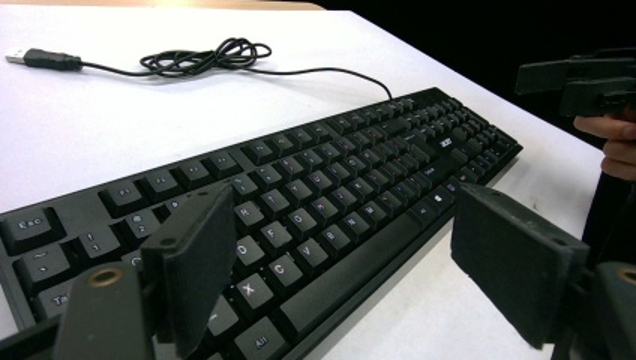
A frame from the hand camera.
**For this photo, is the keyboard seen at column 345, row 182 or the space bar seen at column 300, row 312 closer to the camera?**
space bar

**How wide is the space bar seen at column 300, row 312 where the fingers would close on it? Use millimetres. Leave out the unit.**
16

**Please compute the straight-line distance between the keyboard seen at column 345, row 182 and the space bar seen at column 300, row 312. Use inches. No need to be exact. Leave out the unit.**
4

